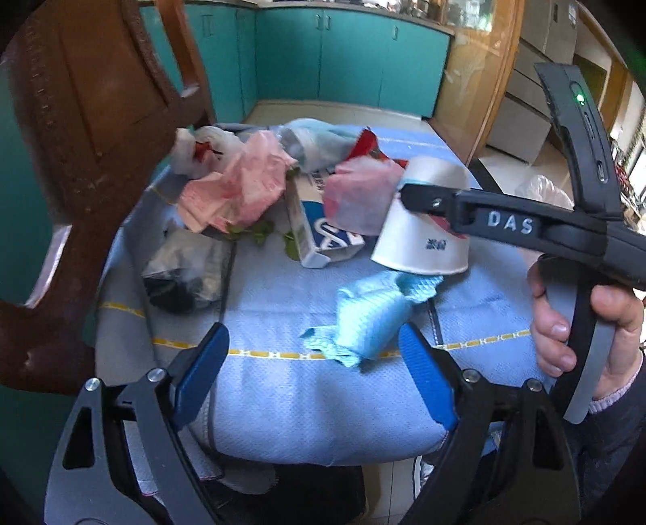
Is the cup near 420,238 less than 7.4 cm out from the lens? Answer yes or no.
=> no
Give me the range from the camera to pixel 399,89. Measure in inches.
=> It's roughly 53 in from the lens.
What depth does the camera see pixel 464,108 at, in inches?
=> Approximately 42 in.
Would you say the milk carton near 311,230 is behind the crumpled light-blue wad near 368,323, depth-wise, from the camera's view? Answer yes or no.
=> yes
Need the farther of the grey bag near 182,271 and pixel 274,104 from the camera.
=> That's pixel 274,104.
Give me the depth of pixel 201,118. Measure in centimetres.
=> Roughly 29 cm from the viewpoint.
